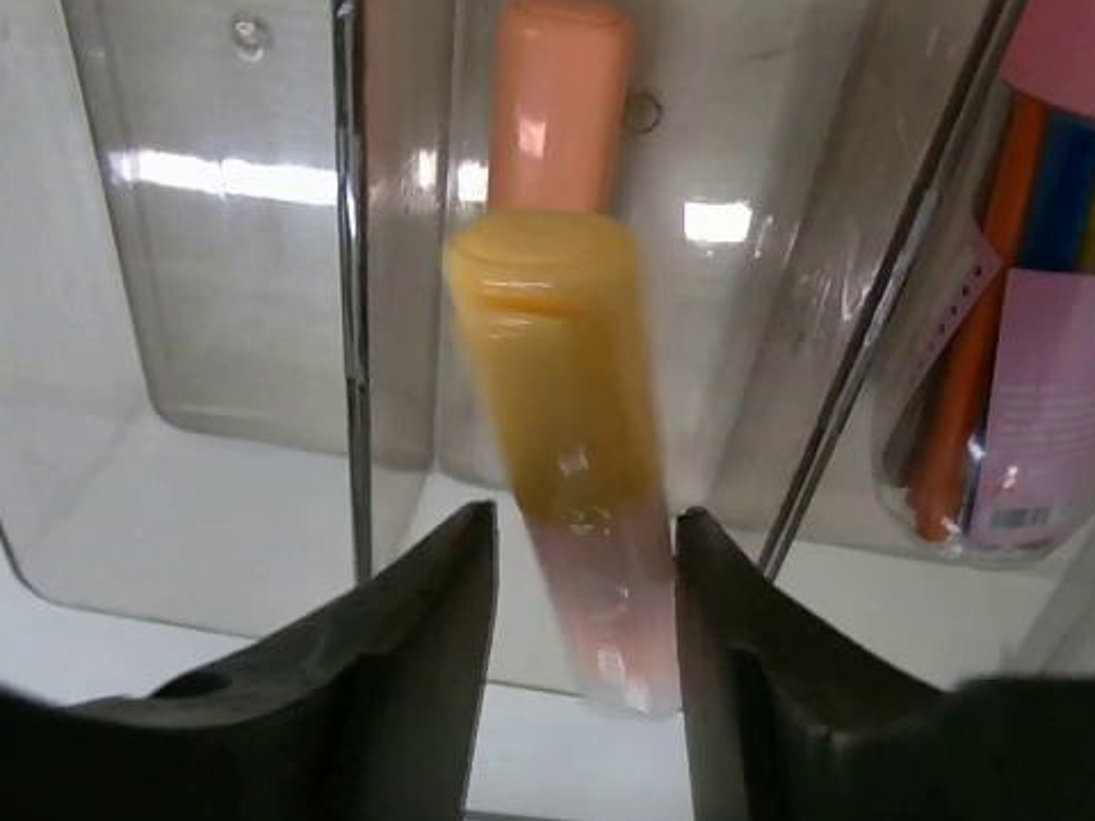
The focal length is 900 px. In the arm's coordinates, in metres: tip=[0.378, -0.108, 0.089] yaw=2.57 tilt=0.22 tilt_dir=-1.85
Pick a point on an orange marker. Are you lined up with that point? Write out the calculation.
Orange marker: at (564, 49)
Going straight down, the gripper lands at: (582, 523)
Error right in the image ~ -0.007 m
Error up in the image ~ 0.061 m
Image right, in the arm's axes = (cos(yaw), sin(yaw)) = (cos(2.57), sin(2.57)) = (-0.841, 0.541)
Image up, in the arm's axes = (-sin(yaw), cos(yaw)) = (-0.541, -0.841)
Move = error right * image right + error up * image up = -0.007 * (-0.841, 0.541) + 0.061 * (-0.541, -0.841) = (-0.027, -0.055) m
New position = tip + move = (0.378, -0.108) + (-0.027, -0.055) = (0.351, -0.163) m
Distance to move = sqrt((-0.027)**2 + (-0.055)**2) = 0.061 m
Lined up (within 0.02 m)? 0.061 >= 0.02, so no
